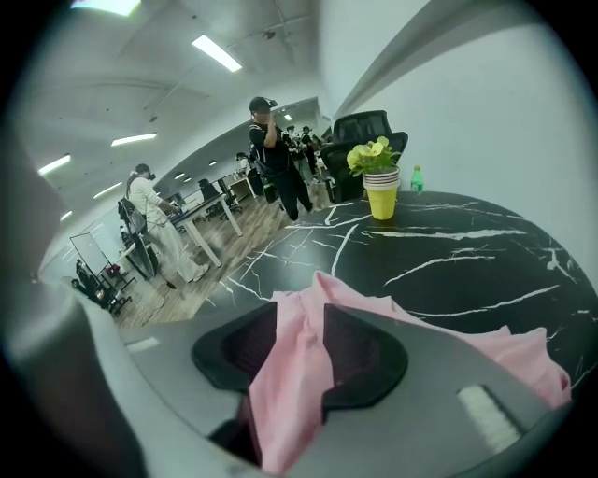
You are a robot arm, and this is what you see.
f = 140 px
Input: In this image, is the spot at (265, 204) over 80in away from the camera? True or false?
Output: true
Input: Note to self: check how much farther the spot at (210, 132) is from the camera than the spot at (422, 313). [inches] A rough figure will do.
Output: approximately 112in
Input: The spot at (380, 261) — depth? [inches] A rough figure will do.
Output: approximately 8in
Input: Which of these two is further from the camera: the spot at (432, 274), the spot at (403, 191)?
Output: the spot at (403, 191)
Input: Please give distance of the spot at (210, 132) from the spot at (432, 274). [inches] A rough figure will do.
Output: approximately 191in
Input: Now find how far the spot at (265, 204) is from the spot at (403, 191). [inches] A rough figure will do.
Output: approximately 127in
